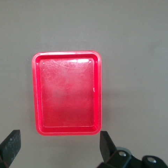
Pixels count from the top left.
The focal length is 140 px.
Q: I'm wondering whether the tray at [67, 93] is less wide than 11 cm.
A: No.
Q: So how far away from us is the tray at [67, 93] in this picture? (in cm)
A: Around 55.9 cm.
